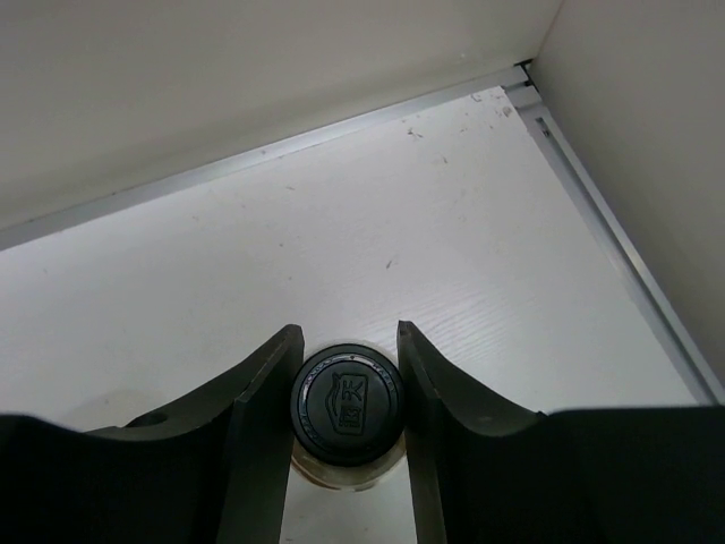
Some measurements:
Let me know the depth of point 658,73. 36.0 centimetres
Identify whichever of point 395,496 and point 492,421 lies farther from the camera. point 395,496
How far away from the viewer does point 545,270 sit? 40.0 centimetres
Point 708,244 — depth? 37.3 centimetres
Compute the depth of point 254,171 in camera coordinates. 42.5 centimetres
